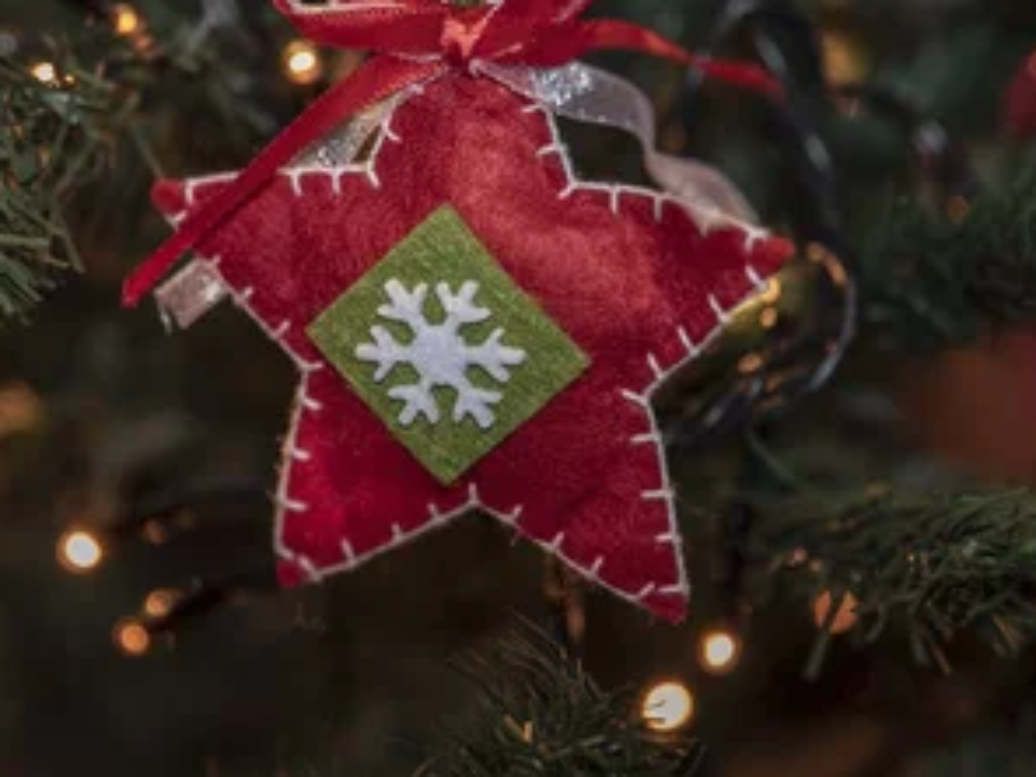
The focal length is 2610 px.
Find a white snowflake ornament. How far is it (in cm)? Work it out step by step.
Location: (439, 355)
Opposite edges: (386, 302), (495, 404)
Apparent span = √((495 − 386)² + (404 − 302)²) = 149 px
Physical span ≈ 2.3 cm
Distance from the camera = focal length × physical span / apparent span = 2610 × 2.3 / 149 = 40.3 cm
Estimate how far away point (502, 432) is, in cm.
40.6
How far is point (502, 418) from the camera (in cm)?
40.5
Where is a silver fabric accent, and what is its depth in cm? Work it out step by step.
Location: (628, 117)
Opposite edges: (477, 64), (754, 215)
Apparent span = √((754 − 477)² + (215 − 64)²) = 315 px
Physical span ≈ 5.0 cm
Distance from the camera = focal length × physical span / apparent span = 2610 × 5.0 / 315 = 41.4 cm
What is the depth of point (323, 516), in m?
0.413
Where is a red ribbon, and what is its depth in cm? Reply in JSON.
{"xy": [432, 54], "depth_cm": 40.7}
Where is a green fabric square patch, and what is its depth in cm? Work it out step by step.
Location: (446, 348)
Opposite edges: (365, 274), (530, 418)
Apparent span = √((530 − 365)² + (418 − 274)²) = 219 px
Physical span ≈ 3.4 cm
Distance from the camera = focal length × physical span / apparent span = 2610 × 3.4 / 219 = 40.5 cm
